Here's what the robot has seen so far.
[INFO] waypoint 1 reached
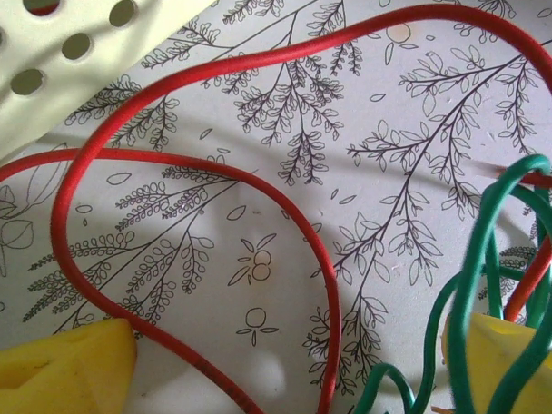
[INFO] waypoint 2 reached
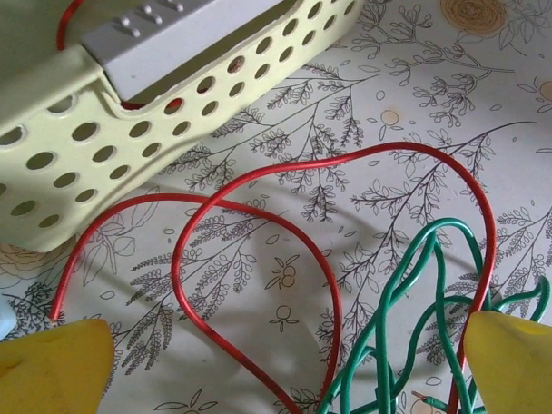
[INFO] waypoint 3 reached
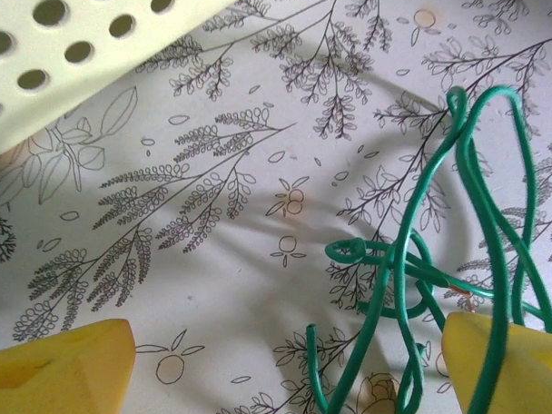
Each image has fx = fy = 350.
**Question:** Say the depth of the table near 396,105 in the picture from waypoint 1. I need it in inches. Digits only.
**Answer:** 4.6

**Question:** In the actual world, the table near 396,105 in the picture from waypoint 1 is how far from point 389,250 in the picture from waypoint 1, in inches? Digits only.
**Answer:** 1.9

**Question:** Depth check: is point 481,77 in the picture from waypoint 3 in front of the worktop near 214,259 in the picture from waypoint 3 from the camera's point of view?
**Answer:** No

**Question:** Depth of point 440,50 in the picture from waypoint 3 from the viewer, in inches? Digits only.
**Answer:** 5.5

